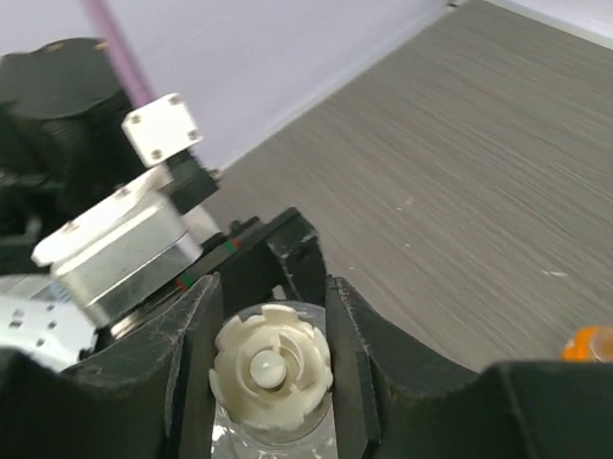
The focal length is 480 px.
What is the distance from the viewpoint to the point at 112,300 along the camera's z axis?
0.480 ft

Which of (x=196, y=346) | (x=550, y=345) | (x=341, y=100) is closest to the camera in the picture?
(x=196, y=346)

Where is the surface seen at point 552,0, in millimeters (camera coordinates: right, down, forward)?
(374, -349, 739)

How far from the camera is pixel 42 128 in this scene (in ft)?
0.626

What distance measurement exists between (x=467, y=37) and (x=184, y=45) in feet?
1.447

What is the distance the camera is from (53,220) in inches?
9.61

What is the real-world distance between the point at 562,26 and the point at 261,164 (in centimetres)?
49.7

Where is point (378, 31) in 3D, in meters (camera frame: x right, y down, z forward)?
(0.125, -0.348, 0.840)

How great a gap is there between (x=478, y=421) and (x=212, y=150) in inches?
30.68

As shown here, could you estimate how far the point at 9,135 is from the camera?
0.673 ft

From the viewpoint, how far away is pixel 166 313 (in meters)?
0.109

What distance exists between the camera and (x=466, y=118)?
67.1 cm

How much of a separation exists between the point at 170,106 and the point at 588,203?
54.2 cm

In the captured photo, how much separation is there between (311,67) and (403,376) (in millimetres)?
788

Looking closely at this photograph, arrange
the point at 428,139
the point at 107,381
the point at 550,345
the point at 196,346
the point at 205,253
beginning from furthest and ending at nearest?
the point at 428,139 → the point at 550,345 → the point at 205,253 → the point at 196,346 → the point at 107,381

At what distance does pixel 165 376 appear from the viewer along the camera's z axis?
0.075 metres

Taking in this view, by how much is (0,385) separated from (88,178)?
0.193m

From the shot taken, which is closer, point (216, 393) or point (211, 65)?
point (216, 393)

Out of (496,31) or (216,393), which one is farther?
(496,31)

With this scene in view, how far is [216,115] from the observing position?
0.751 metres

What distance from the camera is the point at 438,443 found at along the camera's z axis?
0.168ft

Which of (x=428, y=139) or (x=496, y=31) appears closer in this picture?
(x=428, y=139)

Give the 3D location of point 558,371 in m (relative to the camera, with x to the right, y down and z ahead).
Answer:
(0.018, 0.010, 0.035)
